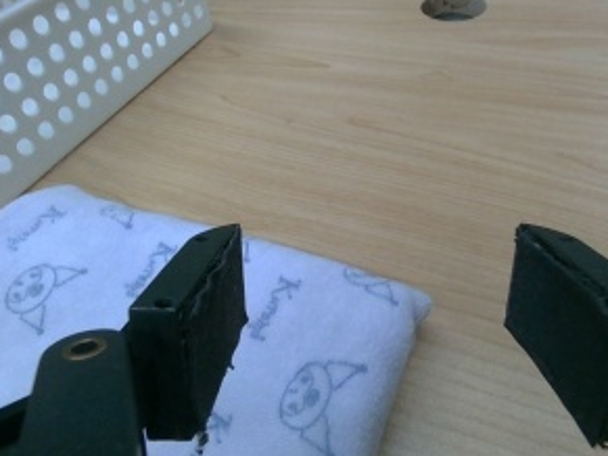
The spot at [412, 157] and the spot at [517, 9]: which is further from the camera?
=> The spot at [517, 9]
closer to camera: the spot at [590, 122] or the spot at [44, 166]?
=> The spot at [590, 122]
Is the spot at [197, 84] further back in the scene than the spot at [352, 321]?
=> Yes
